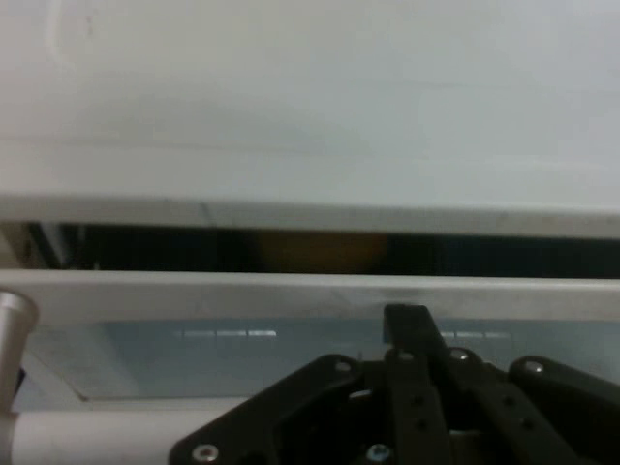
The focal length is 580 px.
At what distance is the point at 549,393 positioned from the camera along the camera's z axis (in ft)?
0.430

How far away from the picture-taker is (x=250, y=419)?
110mm

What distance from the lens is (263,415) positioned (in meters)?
0.112

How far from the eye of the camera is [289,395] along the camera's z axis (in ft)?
0.392
